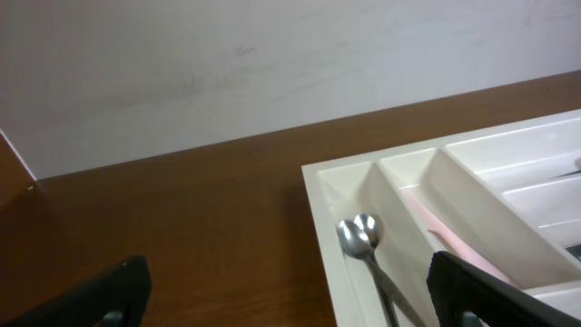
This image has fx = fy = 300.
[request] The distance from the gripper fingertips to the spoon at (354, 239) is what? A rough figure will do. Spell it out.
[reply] nine inches
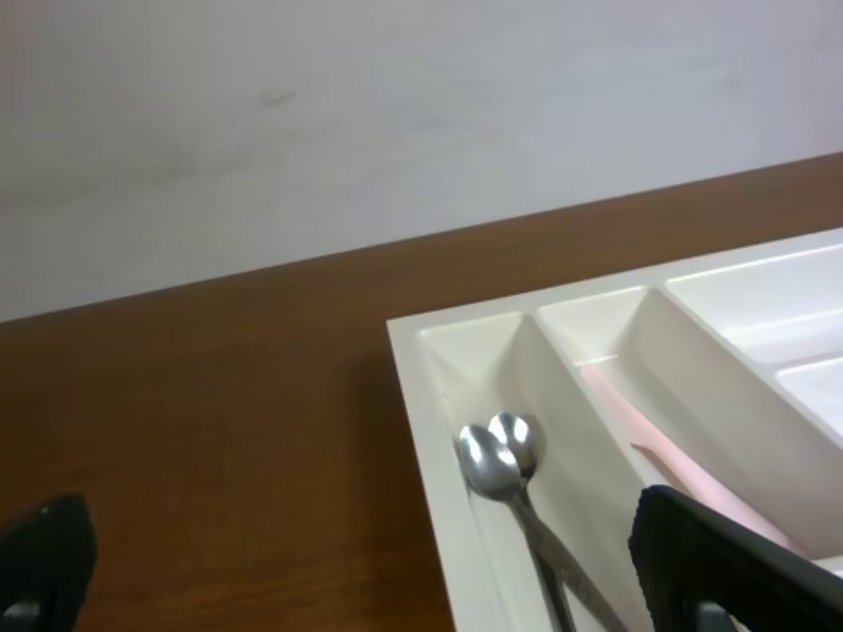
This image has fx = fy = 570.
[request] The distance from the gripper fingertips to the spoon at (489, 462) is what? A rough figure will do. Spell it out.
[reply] nine inches
